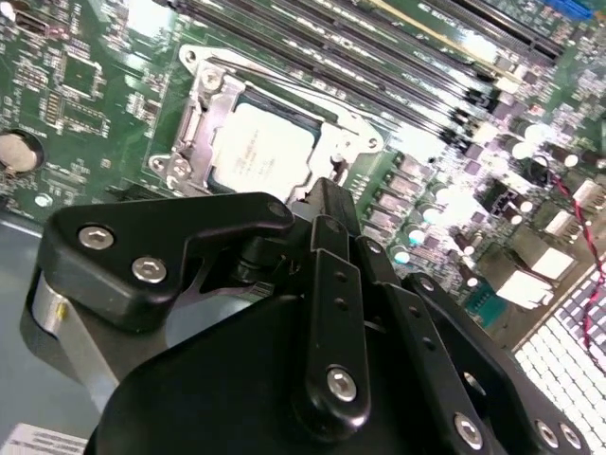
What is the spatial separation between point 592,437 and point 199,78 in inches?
8.85

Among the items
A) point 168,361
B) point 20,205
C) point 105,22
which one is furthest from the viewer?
point 20,205

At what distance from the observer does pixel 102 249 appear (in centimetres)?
6.9

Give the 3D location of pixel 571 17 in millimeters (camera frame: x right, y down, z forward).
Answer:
(116, -89, 160)

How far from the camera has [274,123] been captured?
0.572 feet

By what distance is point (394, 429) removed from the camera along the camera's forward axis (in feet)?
0.22

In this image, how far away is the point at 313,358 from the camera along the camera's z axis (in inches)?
2.53

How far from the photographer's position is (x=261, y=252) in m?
0.11

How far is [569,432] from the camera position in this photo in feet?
0.27

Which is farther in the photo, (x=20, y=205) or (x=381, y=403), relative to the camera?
(x=20, y=205)

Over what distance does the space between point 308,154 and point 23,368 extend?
0.15m

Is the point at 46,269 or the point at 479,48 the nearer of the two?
the point at 46,269

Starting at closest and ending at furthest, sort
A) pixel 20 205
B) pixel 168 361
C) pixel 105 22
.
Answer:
pixel 168 361 < pixel 105 22 < pixel 20 205

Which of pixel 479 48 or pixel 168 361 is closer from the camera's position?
pixel 168 361

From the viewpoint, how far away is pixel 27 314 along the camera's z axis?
7.7 cm

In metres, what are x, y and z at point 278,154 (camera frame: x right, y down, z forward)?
(-0.011, -0.034, 0.181)

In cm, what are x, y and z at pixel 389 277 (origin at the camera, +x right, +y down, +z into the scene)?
(2.6, 1.5, 11.1)

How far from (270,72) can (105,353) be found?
14.1cm

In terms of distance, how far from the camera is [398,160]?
190mm

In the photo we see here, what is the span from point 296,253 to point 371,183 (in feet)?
0.32

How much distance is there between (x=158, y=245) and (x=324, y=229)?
5.3 centimetres

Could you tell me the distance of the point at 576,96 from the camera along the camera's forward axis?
17.5 cm

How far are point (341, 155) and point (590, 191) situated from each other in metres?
0.12
